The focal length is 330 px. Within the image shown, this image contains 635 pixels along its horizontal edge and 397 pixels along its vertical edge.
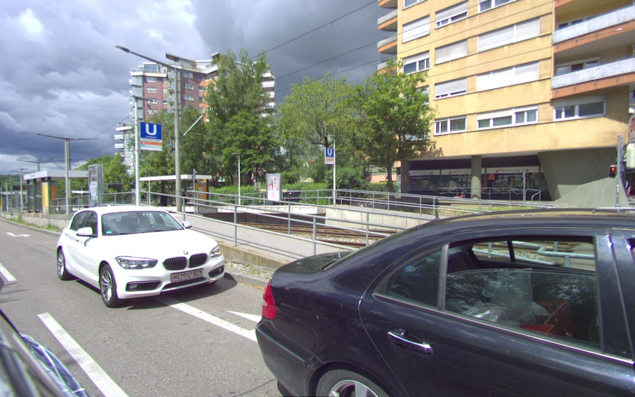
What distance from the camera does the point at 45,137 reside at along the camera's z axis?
39.4 meters

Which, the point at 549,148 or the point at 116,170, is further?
the point at 116,170

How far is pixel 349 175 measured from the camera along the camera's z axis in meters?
30.1

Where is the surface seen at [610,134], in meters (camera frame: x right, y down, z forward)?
(17.30, -3.54, 19.19)

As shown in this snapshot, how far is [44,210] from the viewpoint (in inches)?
870

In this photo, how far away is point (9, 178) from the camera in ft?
125

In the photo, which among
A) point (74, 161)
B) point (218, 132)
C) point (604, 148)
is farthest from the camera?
point (218, 132)

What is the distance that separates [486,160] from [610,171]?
8.43m

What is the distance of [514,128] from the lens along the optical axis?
22615 millimetres

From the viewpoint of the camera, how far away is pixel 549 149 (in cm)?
2168

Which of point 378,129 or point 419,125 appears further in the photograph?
point 378,129

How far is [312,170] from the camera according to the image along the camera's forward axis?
1899 inches

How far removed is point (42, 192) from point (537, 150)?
111 feet

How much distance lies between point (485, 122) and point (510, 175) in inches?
206

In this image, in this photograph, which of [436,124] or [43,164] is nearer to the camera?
[436,124]

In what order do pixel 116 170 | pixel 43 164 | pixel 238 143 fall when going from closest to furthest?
pixel 238 143
pixel 43 164
pixel 116 170

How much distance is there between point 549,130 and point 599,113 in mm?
2495

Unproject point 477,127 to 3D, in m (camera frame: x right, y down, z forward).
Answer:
(12.22, -5.01, 24.43)

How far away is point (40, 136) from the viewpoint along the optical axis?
39.1m

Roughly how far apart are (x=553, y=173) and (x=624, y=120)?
4.68m

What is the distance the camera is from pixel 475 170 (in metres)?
25.3

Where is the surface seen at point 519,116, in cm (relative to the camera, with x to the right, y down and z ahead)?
(1425, -542, 2270)

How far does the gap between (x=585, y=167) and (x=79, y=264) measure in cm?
2649
